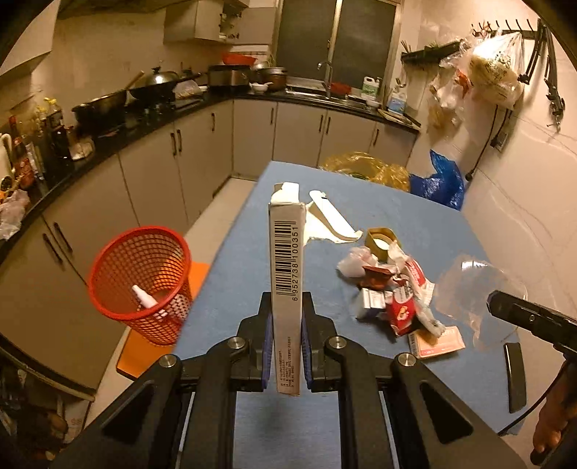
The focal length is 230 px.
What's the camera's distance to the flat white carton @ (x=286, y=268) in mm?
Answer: 95 mm
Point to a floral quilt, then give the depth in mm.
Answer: There isn't a floral quilt in this view.
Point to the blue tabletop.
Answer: (x=427, y=224)
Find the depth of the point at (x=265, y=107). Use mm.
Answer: 1498 mm
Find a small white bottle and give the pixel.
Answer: (x=144, y=297)
